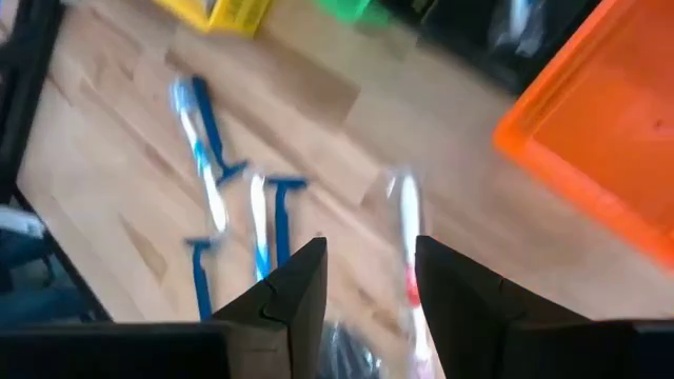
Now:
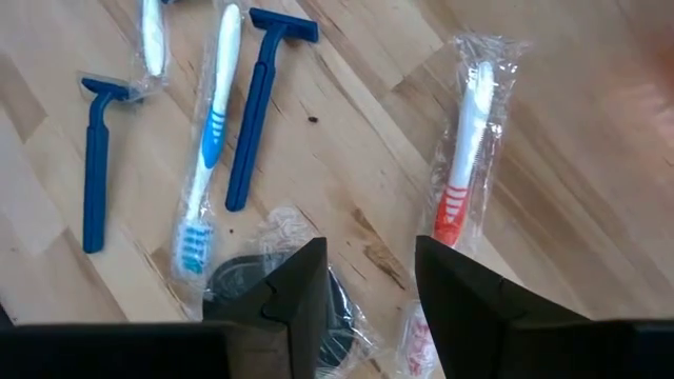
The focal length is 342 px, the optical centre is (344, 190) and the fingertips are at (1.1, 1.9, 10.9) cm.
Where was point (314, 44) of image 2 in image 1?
[307, 188]
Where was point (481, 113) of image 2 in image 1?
[412, 209]
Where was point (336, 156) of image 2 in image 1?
[338, 255]
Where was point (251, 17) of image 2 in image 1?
[267, 181]
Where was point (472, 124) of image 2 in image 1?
[410, 214]
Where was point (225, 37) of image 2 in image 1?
[255, 196]
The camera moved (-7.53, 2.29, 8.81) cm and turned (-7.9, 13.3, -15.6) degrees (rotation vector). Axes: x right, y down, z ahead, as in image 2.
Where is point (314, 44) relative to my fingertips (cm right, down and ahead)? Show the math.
Match in image 1: (307, 188)
Lens distortion: small
With the camera's turn undone = (307, 188) rotated by (7.9, -13.3, 15.6) degrees = (232, 118)
Shift in x = 232 - 314 = -82 px
Pixels from centre = 232 - 344 = -112 px
Depth = (focal length * move right - pixels from centre * move ahead) / shift = (342 * (-7.53) - (-112) * 8.81) / (-82) = (-2575.26 - (-986.72)) / (-82) = -1588.54 / (-82) = 19.4 cm
Right of the camera = (x - centre x) * depth / focal length = (314 - 344) * 19.4 / 342 = -1.7 cm
Down from the camera = (y - centre y) * depth / focal length = (44 - 190) * 19.4 / 342 = -8.3 cm
Offset = (right, down, depth) - fingertips = (-1.7, -8.3, 19.4) - (1.1, 1.9, 10.9) = (-2.8, -10.2, 8.5) cm
Between the fingers? no
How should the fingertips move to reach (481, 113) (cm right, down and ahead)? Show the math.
Match in image 1: (412, 209)
Lens distortion: small
With the camera's turn undone = (412, 209) rotated by (7.9, -13.3, 15.6) degrees = (331, 169)
Shift in x = 331 - 481 = -150 px
Pixels from centre = 331 - 344 = -13 px
Depth = (focal length * move right - pixels from centre * move ahead) / shift = (342 * (-7.53) - (-13) * 8.81) / (-150) = (-2575.26 - (-114.53)) / (-150) = -2460.73 / (-150) = 16.4 cm
Right of the camera = (x - centre x) * depth / focal length = (481 - 344) * 16.4 / 342 = 6.6 cm
Down from the camera = (y - centre y) * depth / focal length = (113 - 190) * 16.4 / 342 = -3.7 cm
Offset = (right, down, depth) - fingertips = (6.6, -3.7, 16.4) - (1.1, 1.9, 10.9) = (5.5, -5.6, 5.5) cm
Between the fingers? no
